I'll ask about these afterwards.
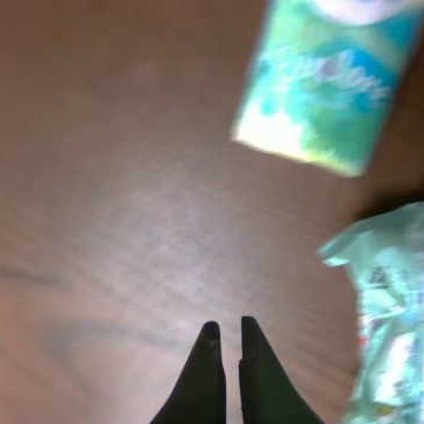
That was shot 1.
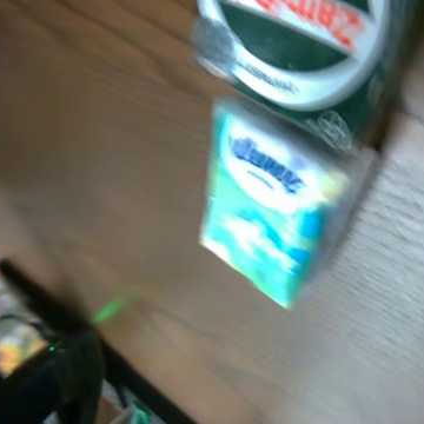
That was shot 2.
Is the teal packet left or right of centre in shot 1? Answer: right
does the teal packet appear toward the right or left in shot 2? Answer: right
